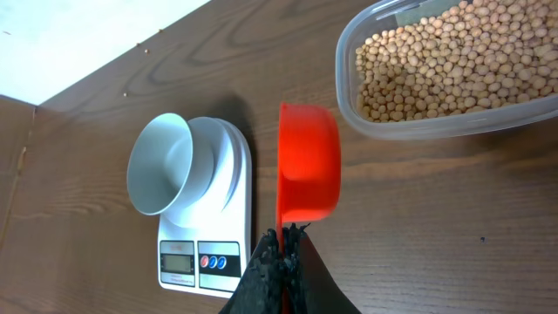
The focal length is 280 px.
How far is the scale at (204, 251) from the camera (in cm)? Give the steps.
Actual size ~ 21.3 cm
Opposite edges: (198, 293), (218, 118)
Size in the image = sqrt((218 - 198)**2 + (293 - 118)**2) = 176 px
Depth = focal length * actual size / size in the image = 280 * 21.3 / 176 = 33.9 cm
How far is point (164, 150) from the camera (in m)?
0.377
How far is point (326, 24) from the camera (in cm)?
34.5
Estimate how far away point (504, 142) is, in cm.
22.4
